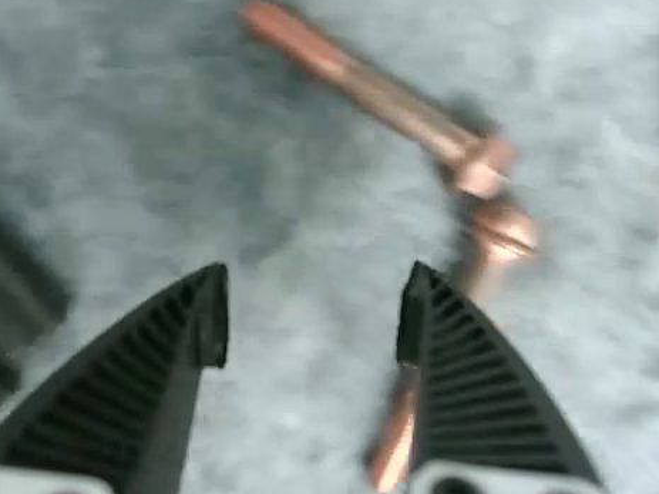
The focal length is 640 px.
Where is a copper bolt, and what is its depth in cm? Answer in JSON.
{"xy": [477, 160], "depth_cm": 14.8}
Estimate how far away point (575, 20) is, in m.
0.163
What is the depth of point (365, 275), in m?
0.159
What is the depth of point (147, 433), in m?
0.086
